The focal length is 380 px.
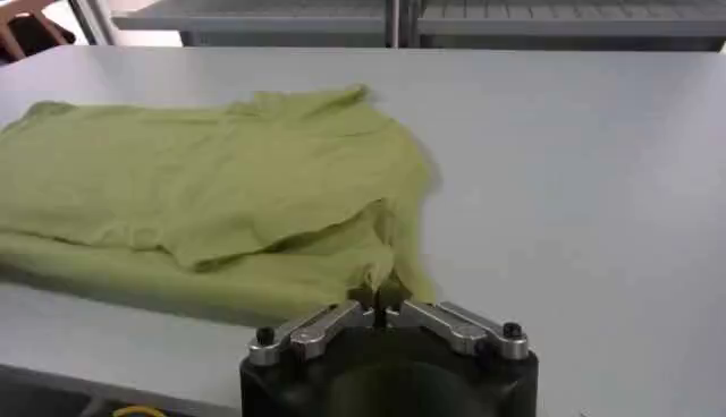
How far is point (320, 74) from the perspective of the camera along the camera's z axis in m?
0.666

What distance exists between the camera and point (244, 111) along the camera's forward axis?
53.5 centimetres

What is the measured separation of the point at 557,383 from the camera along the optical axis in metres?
0.234

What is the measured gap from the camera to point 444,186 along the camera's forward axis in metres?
0.402

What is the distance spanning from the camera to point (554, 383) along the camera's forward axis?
23.4cm

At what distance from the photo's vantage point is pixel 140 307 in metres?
0.298
